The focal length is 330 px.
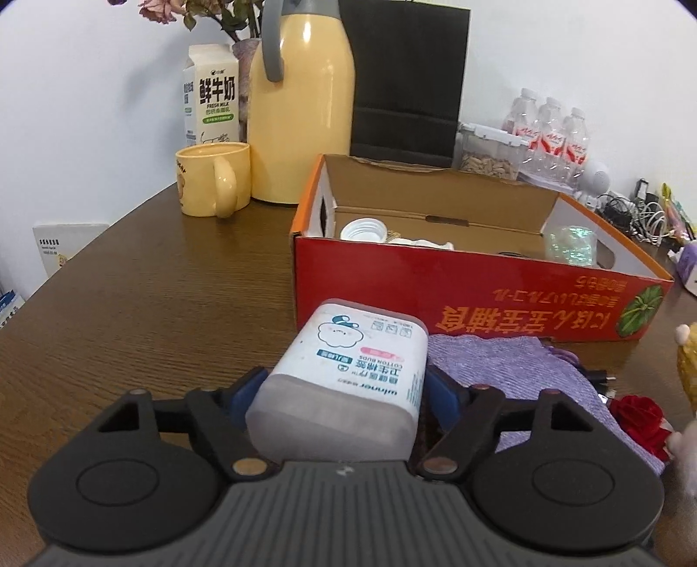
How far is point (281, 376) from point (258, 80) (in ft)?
1.178

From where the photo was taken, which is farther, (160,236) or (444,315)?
(160,236)

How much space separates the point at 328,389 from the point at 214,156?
1.019ft

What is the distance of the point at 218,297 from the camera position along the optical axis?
0.235 m

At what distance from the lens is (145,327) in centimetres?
19.9

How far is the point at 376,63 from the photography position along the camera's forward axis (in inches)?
16.50

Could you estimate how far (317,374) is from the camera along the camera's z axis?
0.120 m

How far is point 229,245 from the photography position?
0.306 metres

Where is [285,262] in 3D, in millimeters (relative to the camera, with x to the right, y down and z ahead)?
(-54, -26, 286)

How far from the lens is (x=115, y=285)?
0.237 meters

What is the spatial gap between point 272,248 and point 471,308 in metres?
0.194

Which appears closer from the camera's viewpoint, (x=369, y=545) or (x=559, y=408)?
(x=369, y=545)

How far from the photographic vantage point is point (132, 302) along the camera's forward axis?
0.220 m

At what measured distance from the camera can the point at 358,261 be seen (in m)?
0.170

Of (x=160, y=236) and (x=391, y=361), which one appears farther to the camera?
(x=160, y=236)

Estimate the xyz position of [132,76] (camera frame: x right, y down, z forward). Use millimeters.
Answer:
(-487, -490, 497)

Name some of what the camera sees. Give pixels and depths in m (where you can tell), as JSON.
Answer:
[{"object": "yellow mug", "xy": [214, 179], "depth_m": 0.331}, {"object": "milk carton", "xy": [216, 96], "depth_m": 0.397}, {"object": "purple cloth", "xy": [501, 362], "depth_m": 0.179}, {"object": "white cap", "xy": [364, 229]}, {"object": "brown bench", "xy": [131, 305], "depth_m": 0.216}, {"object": "yellow thermos", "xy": [305, 109], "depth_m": 0.338}]

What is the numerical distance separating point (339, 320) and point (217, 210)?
246 mm
